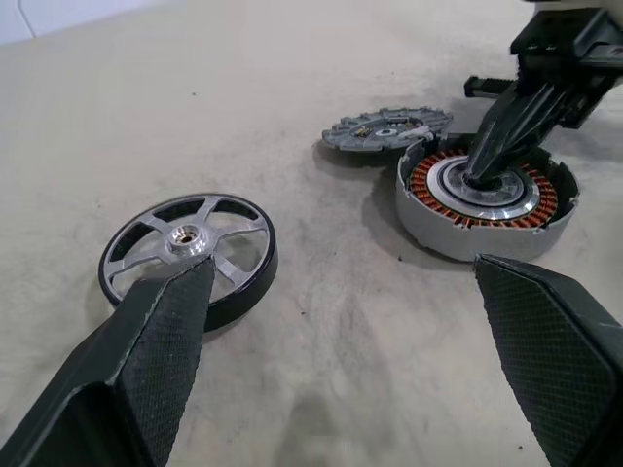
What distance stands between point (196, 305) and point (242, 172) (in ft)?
0.615

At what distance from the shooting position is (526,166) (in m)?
0.214

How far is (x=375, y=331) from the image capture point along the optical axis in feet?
0.558

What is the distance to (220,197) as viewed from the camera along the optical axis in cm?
21.2

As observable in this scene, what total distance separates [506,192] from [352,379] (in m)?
0.125

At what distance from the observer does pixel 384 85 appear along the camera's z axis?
14.00 inches

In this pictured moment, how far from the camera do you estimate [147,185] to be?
26.4 centimetres

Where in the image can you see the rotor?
(189, 255)

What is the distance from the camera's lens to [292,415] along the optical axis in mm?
145

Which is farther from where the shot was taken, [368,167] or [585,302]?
[368,167]

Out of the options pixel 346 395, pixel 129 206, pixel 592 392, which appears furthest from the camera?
pixel 129 206

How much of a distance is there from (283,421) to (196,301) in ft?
0.258

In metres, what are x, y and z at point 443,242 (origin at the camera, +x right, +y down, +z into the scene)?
(0.067, 0.003, 0.194)

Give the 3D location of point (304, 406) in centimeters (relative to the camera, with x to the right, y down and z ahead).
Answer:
(-0.3, 6.6, 14.8)

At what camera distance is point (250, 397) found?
5.96 inches

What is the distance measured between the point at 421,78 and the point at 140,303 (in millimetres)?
361

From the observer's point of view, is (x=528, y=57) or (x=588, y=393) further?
(x=528, y=57)

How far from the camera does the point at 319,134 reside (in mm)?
297
